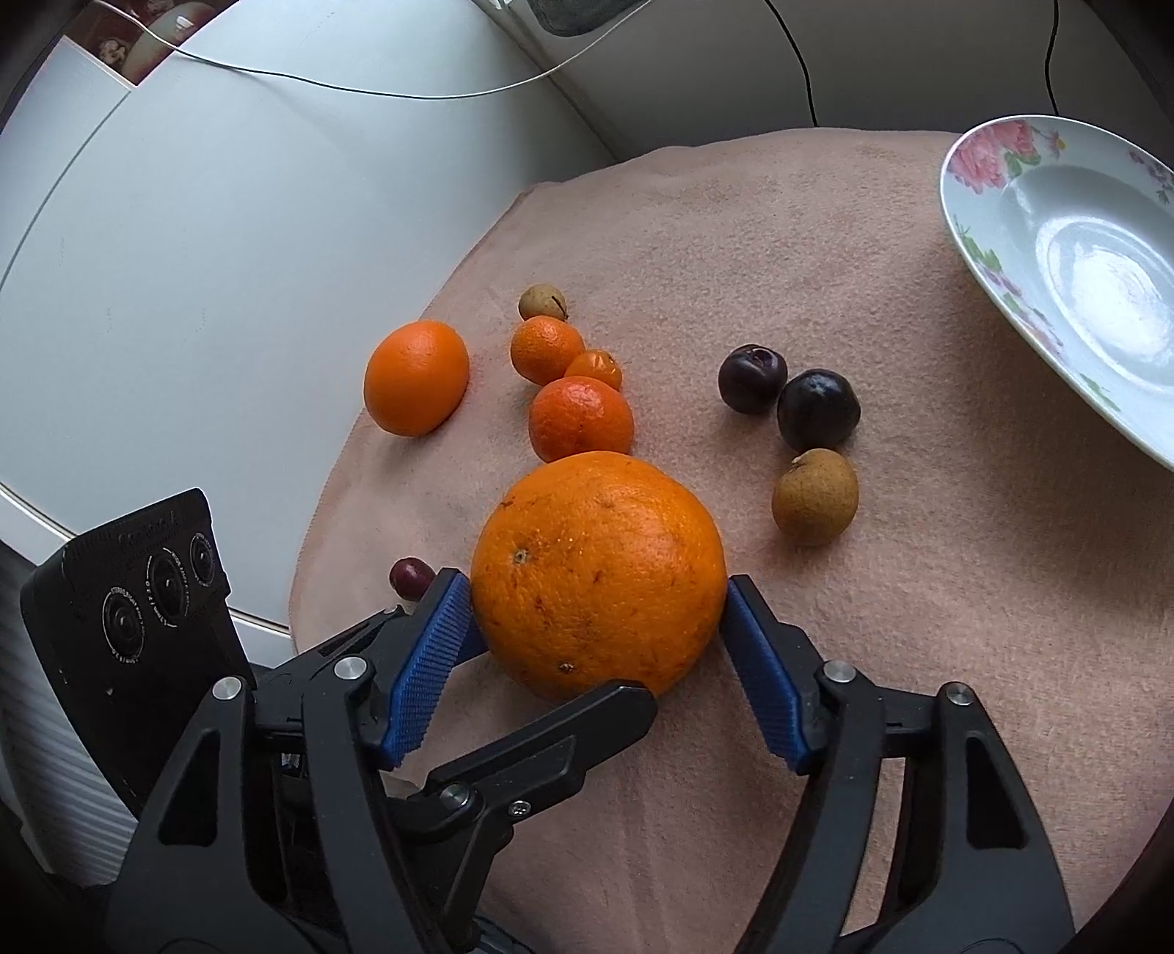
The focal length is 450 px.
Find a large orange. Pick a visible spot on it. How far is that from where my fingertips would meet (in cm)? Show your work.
Where the fingertips would meet: at (593, 588), depth ~ 12.9 cm
Large orange: at (596, 577), depth ~ 9.7 cm
Forward = object depth - fingertip depth = 9.7 - 12.9 = -3.2 cm
Right of the fingertips ~ 0.0 cm
Down from the fingertips ~ -1.2 cm
Distance = sqrt(forward**2 + right**2 + down**2) = sqrt((-3.2)**2 + 0.0**2 + (-1.2)**2) = 3.4 cm
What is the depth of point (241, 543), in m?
0.283
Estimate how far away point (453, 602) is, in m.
0.102
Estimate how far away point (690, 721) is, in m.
0.114
